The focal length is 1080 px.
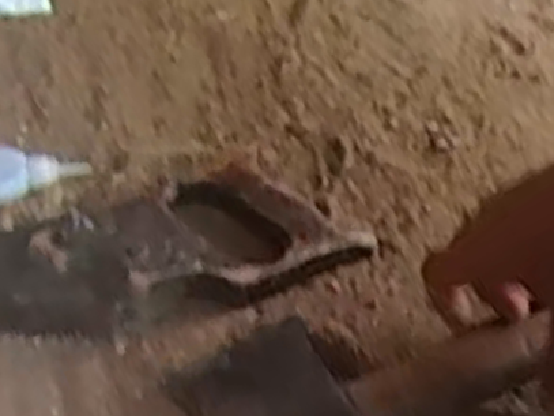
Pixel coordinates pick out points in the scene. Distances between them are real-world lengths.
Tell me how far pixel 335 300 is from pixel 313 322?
0.064 feet

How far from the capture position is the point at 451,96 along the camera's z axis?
69.2 centimetres

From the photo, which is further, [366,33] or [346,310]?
[366,33]

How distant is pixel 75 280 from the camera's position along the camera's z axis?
21.81 inches

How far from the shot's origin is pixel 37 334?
0.535 metres

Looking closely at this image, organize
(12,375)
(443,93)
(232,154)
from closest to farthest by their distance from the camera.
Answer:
(12,375) < (232,154) < (443,93)

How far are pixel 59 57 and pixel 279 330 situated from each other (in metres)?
0.236

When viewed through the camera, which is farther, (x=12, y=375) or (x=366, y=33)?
(x=366, y=33)

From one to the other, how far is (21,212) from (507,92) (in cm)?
31.4

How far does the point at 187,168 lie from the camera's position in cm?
62.5

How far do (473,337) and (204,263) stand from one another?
13.9 centimetres

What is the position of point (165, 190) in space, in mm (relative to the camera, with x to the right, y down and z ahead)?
(-62, -10, 596)

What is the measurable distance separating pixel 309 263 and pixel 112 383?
0.120 metres

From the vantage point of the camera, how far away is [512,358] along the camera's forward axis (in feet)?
1.723

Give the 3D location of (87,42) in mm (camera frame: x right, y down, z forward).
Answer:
(-120, -104, 678)

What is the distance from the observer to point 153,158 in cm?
62.7

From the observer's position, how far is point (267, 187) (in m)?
0.609

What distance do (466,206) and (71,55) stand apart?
25.7 centimetres

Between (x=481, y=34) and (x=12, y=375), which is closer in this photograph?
(x=12, y=375)

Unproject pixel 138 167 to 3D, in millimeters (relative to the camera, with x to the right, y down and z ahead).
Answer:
(-80, -24, 623)

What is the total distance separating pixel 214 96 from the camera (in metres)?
0.668

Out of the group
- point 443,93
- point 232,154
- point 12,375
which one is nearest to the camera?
point 12,375

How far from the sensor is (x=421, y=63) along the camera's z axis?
70.6 cm
